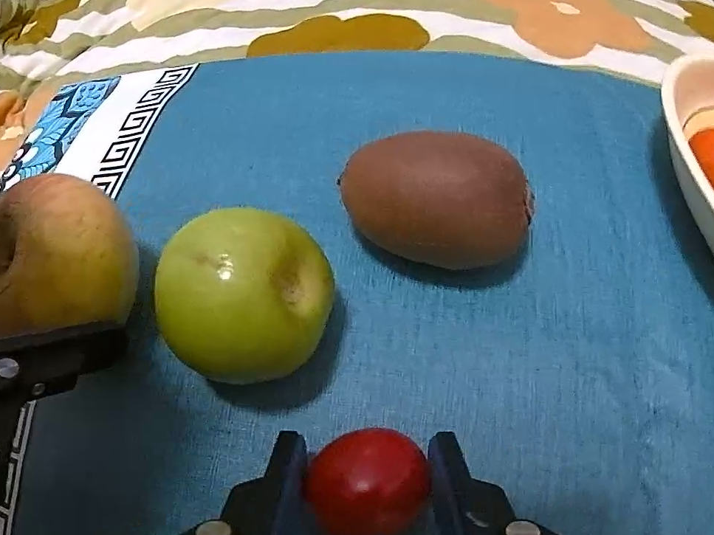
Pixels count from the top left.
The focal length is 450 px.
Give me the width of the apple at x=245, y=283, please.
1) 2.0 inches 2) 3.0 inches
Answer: 1)
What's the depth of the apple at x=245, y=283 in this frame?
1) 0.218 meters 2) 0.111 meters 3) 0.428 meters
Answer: 2)
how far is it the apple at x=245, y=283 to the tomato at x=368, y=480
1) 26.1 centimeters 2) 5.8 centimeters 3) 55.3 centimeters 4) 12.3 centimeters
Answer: 2)
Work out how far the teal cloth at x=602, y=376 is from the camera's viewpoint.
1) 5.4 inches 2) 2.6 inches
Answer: 1)
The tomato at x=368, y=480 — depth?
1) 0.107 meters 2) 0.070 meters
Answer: 1)
